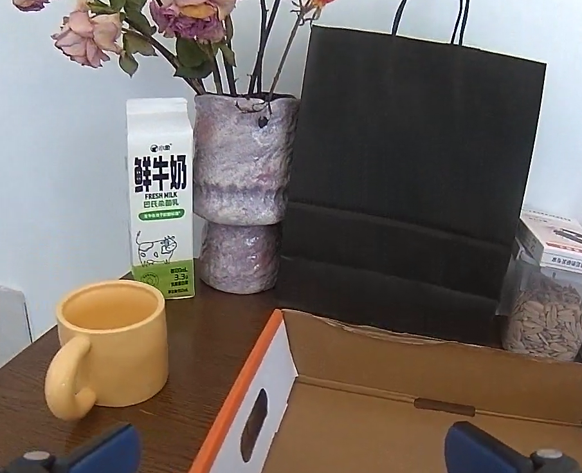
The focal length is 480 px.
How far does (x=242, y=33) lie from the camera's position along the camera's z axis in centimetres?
59.1

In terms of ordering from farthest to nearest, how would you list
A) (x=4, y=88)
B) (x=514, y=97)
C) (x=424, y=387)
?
(x=4, y=88)
(x=514, y=97)
(x=424, y=387)

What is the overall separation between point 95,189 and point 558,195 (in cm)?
68.4

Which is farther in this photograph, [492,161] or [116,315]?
[492,161]

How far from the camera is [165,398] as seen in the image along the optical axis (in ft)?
1.273

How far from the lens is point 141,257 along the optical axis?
0.531m

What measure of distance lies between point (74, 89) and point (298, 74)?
37.2cm

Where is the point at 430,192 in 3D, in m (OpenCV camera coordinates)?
(0.146, -0.049, 0.493)

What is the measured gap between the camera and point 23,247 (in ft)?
2.700

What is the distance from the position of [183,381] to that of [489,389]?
0.913 feet

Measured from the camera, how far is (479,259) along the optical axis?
1.615 ft

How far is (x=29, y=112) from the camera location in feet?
2.403

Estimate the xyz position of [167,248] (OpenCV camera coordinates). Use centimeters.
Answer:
(-14.1, 1.1, 54.0)

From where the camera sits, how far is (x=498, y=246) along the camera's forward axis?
0.481 metres

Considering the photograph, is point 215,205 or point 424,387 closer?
point 424,387

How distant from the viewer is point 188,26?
0.426 metres

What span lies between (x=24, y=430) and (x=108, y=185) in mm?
474

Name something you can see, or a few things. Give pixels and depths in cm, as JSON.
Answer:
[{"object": "cardboard box", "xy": [424, 457], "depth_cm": 34.0}]
